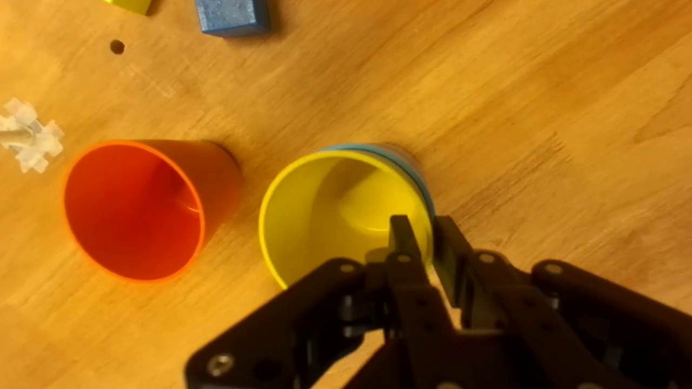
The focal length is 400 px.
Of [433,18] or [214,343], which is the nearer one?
[214,343]

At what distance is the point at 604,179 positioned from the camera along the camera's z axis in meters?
0.255

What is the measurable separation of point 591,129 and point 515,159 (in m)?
0.048

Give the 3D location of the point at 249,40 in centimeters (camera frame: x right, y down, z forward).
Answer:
(-6.3, -10.1, 25.6)

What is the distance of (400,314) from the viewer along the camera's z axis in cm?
9.3

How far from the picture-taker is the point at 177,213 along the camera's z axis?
0.929 ft

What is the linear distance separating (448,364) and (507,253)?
22.1 cm

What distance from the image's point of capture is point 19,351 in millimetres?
347

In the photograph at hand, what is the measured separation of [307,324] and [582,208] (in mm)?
233

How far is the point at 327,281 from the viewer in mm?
113

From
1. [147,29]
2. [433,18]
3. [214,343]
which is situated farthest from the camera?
[147,29]

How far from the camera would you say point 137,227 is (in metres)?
0.248

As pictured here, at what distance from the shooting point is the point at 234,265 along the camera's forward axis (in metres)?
0.301

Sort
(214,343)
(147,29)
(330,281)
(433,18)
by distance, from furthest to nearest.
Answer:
(147,29)
(433,18)
(330,281)
(214,343)

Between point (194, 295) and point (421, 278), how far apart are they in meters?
0.248

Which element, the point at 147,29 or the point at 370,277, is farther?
the point at 147,29

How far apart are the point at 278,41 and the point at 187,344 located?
9.75 inches

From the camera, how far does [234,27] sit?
22.7 centimetres

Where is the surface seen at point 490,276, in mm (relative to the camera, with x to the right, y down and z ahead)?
(42, 23, 117)

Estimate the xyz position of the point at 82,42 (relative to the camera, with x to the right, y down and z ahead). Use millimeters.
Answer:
(-178, -104, 268)

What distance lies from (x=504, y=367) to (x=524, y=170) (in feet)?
0.656

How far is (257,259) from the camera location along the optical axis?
29.8cm

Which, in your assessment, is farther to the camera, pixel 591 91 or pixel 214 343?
pixel 591 91
